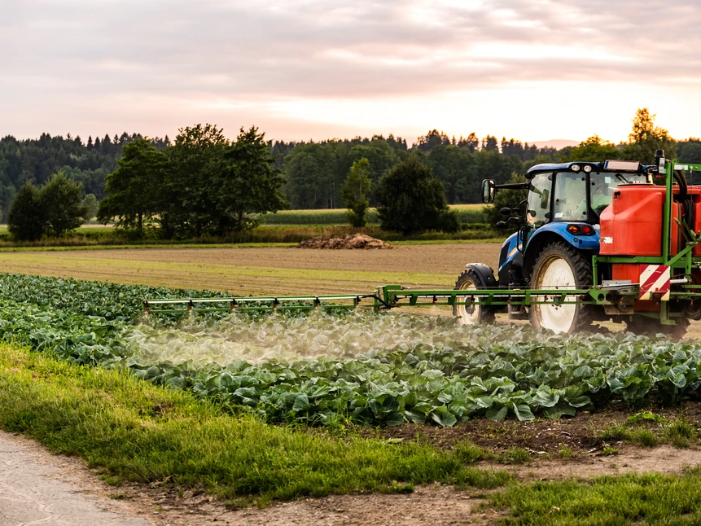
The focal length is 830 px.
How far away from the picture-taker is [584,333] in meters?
11.9

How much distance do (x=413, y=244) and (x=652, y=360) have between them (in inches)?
1998

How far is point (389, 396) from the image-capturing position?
25.6 ft

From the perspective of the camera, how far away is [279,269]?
35.3m

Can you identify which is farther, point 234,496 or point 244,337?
point 244,337

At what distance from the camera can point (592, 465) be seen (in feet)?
21.0

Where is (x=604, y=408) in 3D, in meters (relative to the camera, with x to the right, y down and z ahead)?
(2.47, 1.42, 8.13)

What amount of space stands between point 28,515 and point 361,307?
11560mm

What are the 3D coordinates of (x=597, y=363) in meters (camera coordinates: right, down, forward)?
(2.71, 1.10, 9.15)

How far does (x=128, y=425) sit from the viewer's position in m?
7.48

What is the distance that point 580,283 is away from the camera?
12227mm

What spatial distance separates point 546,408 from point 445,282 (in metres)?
17.6

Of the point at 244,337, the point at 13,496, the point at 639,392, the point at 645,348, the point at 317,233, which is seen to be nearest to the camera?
the point at 13,496

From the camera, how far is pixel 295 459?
249 inches

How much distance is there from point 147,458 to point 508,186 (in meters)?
9.80

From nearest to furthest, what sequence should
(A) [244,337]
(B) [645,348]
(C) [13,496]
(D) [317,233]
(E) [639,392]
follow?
1. (C) [13,496]
2. (E) [639,392]
3. (B) [645,348]
4. (A) [244,337]
5. (D) [317,233]

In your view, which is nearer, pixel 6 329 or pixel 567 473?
pixel 567 473

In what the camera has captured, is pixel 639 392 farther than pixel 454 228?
No

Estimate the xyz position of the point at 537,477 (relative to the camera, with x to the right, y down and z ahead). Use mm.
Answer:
(1362, 1561, 6062)

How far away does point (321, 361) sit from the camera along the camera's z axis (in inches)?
386

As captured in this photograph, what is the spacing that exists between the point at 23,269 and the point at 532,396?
1329 inches

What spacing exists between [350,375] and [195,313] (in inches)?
243

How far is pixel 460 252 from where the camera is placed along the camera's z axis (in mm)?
48217
